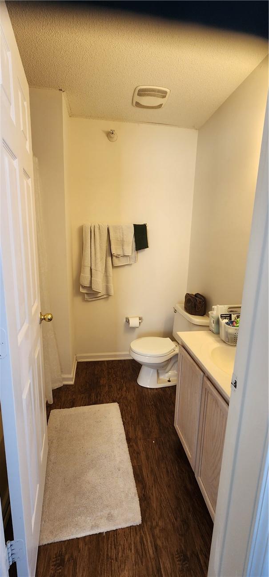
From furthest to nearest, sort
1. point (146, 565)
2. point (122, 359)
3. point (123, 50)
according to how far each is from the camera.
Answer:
1. point (122, 359)
2. point (123, 50)
3. point (146, 565)

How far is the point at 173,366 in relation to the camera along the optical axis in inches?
96.3

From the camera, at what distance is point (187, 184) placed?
2.54m

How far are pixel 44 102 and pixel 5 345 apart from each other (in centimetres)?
192

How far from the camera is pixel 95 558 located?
1090 millimetres

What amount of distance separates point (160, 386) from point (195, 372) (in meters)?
1.13

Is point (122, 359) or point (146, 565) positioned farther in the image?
point (122, 359)

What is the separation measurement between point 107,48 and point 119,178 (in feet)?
3.51

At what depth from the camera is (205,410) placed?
1237 millimetres

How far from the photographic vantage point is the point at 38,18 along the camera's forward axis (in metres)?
1.23

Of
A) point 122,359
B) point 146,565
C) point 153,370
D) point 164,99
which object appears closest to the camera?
point 146,565

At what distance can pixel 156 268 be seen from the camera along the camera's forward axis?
2693 mm

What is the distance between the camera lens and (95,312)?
267cm

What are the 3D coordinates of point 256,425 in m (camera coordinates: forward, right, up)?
(0.68, 0.33, -0.37)

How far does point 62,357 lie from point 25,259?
60.2 inches

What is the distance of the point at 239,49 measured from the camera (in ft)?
4.44

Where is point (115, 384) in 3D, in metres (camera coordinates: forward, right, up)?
(2.38, -0.18, -0.90)

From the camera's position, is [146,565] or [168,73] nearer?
[146,565]

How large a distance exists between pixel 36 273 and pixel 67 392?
1.38 meters

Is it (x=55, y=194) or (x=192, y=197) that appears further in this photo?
(x=192, y=197)

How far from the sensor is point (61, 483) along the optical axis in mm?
1409

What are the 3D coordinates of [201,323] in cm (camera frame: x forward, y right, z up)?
(201, 54, -28)

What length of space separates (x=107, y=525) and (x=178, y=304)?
1688 millimetres
